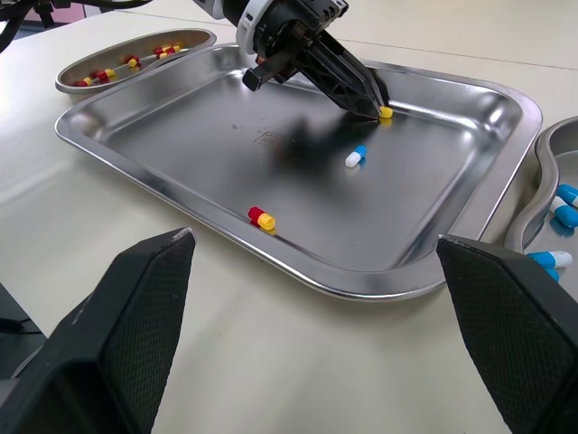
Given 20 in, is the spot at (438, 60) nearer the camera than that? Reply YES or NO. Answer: YES.
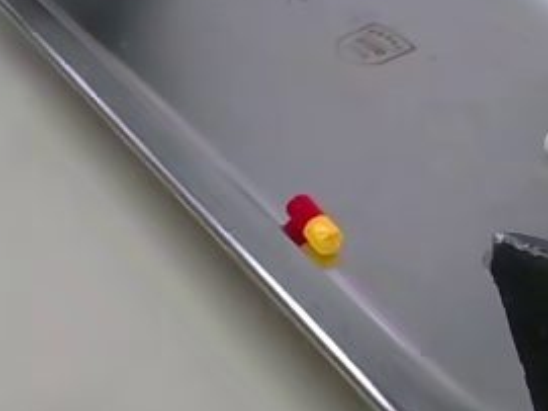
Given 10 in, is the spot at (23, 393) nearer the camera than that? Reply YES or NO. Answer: YES.
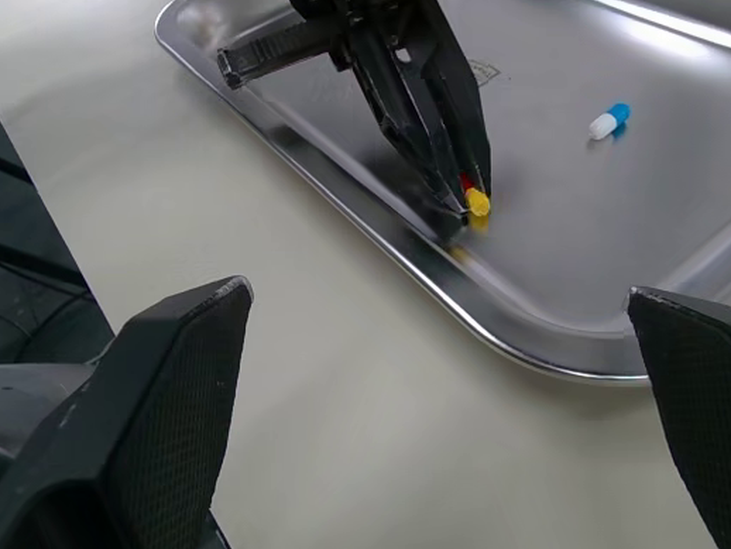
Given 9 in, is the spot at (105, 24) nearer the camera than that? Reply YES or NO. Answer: NO.
